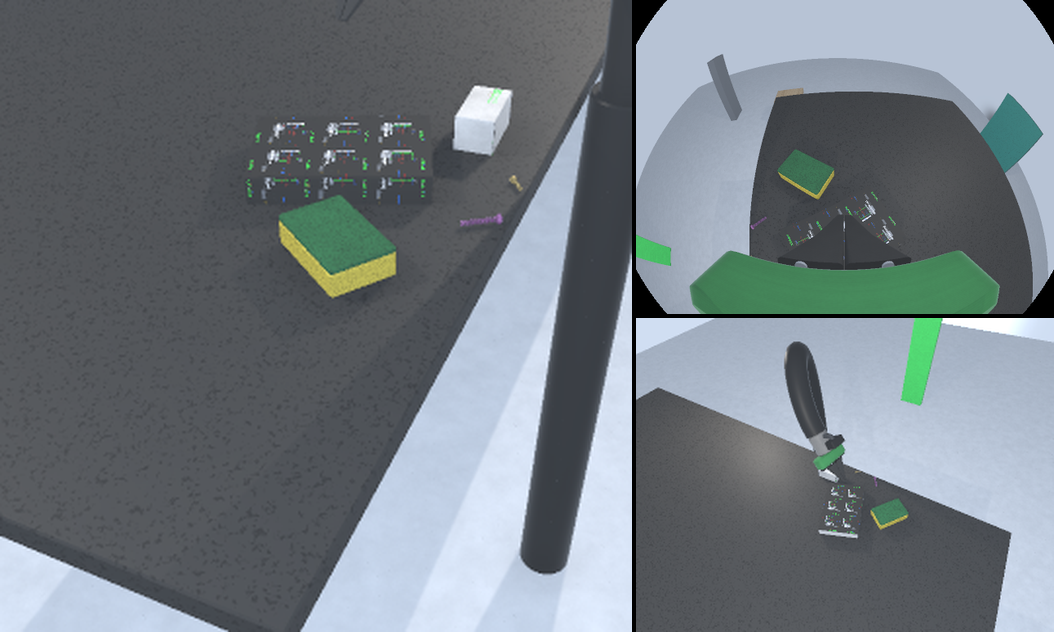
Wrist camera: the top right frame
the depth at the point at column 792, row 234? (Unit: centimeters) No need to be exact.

24 cm.

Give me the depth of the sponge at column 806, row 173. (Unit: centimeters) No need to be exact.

32 cm.

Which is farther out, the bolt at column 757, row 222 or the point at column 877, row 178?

The point at column 877, row 178.

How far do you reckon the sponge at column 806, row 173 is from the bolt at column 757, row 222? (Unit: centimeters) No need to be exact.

16 cm.

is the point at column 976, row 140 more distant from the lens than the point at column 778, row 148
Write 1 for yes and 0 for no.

1

